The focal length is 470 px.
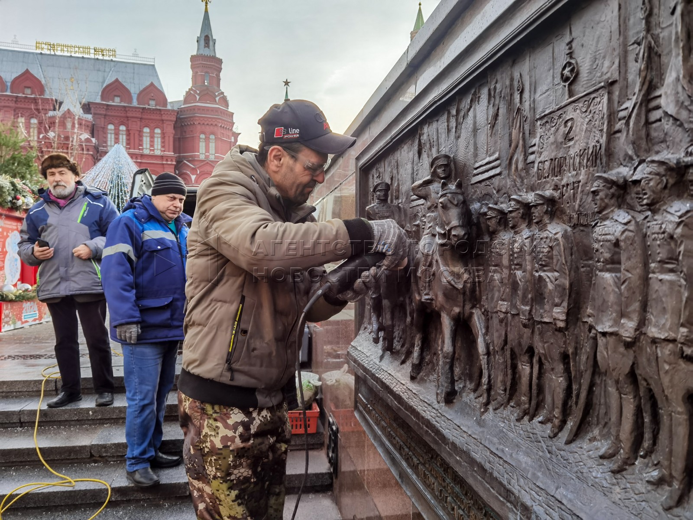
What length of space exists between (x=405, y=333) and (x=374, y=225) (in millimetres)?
1104

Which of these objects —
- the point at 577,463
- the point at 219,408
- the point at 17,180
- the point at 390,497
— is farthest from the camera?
the point at 17,180

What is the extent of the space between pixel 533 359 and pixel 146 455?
12.3 ft

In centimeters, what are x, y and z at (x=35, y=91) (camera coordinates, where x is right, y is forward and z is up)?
(-2127, 3228, 1153)

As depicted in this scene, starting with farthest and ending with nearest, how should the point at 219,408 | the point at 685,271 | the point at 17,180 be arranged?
the point at 17,180
the point at 219,408
the point at 685,271

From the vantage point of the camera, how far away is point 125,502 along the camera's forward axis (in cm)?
434

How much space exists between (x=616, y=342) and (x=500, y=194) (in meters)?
0.80

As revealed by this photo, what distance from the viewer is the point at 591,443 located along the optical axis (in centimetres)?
136

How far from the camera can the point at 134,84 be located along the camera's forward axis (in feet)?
116

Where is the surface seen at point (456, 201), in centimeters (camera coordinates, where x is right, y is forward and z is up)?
(48, 205, 25)

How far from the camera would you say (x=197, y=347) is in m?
2.04

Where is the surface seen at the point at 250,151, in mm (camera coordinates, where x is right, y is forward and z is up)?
(-457, 2240, 513)

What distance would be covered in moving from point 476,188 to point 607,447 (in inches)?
45.1

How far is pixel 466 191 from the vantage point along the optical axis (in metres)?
2.15

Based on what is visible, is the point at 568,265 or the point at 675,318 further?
the point at 568,265

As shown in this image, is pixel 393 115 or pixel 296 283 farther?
pixel 393 115

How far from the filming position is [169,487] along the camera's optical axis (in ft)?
14.3

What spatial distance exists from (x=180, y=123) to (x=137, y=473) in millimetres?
35445

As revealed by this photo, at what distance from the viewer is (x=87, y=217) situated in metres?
4.98

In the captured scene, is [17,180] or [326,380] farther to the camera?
[17,180]

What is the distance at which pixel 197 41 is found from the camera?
128 ft

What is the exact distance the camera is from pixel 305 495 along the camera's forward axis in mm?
4832

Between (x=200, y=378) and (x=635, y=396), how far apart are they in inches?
64.2
